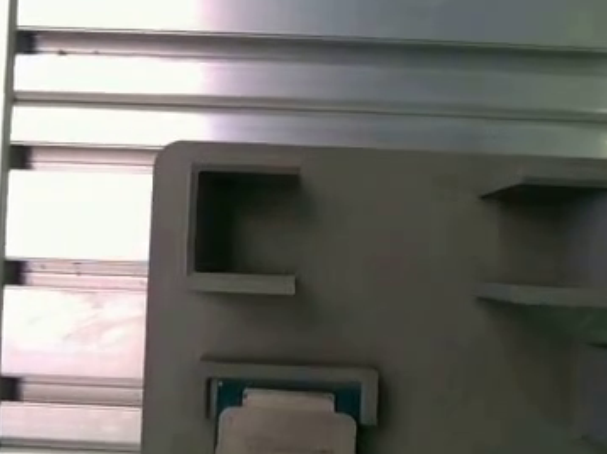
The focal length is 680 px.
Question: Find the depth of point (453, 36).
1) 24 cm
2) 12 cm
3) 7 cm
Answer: 1

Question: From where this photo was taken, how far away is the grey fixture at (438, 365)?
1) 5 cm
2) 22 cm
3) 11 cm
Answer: 2

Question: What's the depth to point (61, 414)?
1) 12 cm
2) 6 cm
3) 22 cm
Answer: 3

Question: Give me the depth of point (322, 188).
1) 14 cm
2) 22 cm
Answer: 2

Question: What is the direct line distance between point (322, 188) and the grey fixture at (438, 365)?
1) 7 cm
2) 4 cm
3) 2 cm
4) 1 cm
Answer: 1

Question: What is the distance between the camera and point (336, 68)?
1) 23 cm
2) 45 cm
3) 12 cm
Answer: 1

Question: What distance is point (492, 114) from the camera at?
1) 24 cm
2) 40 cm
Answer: 1

